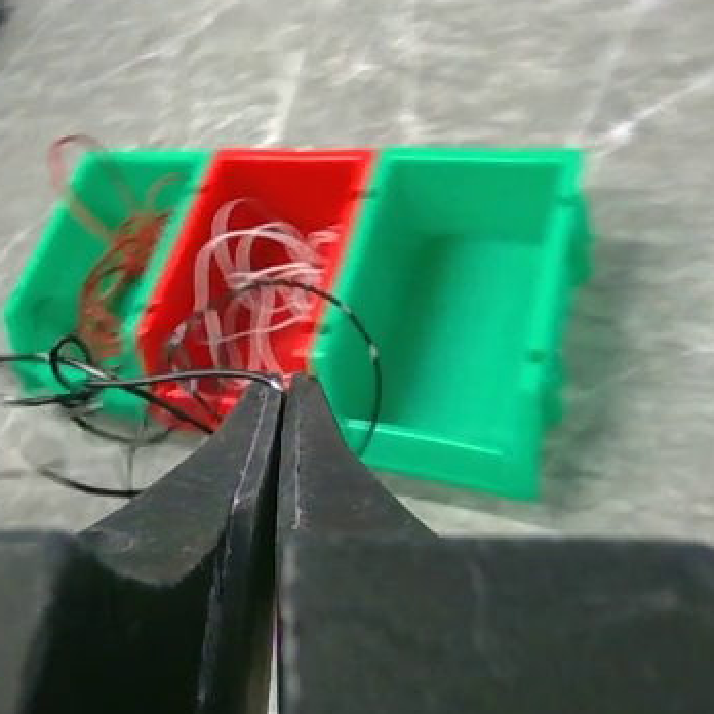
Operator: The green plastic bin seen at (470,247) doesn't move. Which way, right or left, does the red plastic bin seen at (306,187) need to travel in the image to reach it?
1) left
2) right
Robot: 2) right
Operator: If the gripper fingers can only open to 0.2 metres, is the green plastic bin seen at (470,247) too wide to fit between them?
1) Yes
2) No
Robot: 2) No
